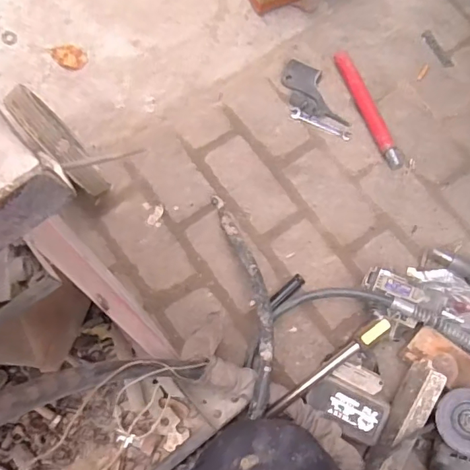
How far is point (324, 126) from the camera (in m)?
0.888
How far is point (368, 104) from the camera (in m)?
0.870
